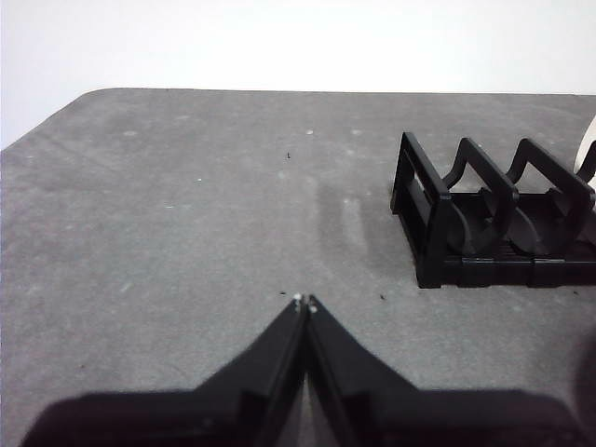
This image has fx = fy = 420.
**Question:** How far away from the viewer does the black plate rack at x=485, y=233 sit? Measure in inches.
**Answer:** 12.5

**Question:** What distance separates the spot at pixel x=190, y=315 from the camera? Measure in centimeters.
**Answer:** 28.7

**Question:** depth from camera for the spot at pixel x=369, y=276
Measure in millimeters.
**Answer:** 328

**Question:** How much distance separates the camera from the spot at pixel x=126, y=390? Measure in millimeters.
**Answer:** 238

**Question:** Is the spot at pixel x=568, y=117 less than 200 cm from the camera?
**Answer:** Yes.

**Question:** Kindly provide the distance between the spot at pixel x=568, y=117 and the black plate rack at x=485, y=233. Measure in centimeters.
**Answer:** 46.6

